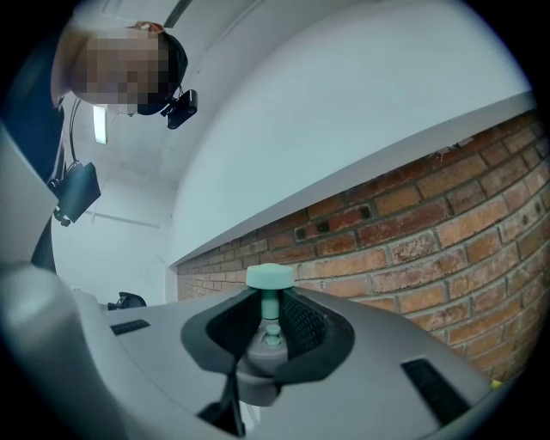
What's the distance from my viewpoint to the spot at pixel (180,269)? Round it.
about 1.60 meters

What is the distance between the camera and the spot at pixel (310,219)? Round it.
about 0.39 meters

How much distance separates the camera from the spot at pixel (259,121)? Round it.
about 0.45 meters

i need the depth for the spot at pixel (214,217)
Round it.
about 0.55 meters

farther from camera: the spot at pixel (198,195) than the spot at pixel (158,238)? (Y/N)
N

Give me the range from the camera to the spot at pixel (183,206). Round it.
about 1.29 meters

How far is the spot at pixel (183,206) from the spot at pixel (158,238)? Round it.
about 1.22 meters

